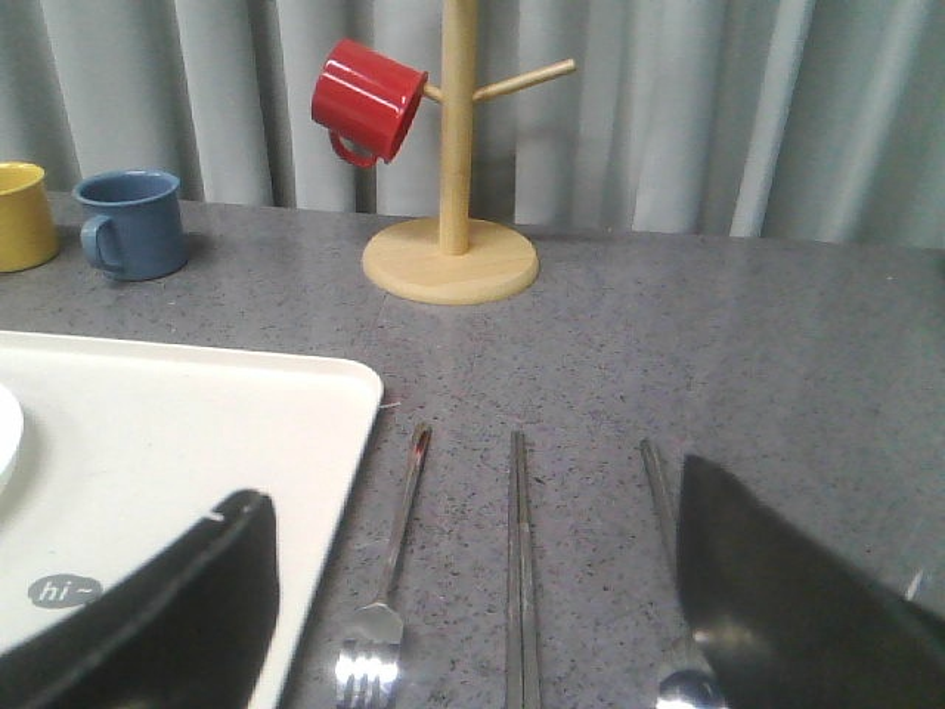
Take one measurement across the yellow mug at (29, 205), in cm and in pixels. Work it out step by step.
True size ~ 8.6 cm
Edges: (29, 164), (29, 268)
Size in pixels = 268 - 164 = 104 px
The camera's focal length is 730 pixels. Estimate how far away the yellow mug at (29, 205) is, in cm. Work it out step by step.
Distance = focal length * true size / size in pixels = 730 * 8.6 / 104 = 60.4 cm
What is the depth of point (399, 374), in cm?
47.7
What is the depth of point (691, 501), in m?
0.110
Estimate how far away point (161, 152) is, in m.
0.722
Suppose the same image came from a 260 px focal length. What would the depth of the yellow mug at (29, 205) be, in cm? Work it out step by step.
Distance = focal length * true size / size in pixels = 260 * 8.6 / 104 = 21.5 cm
